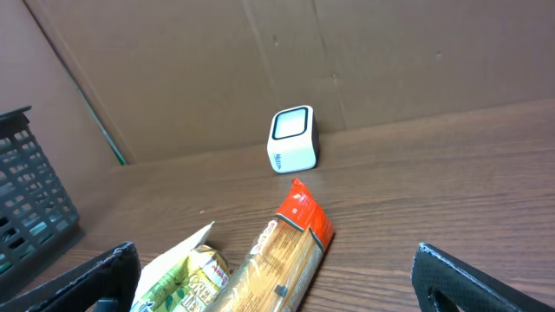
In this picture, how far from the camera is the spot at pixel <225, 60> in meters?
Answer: 0.674
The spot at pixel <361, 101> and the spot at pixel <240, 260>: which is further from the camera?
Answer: spot at pixel <361, 101>
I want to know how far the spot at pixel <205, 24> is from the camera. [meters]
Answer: 0.648
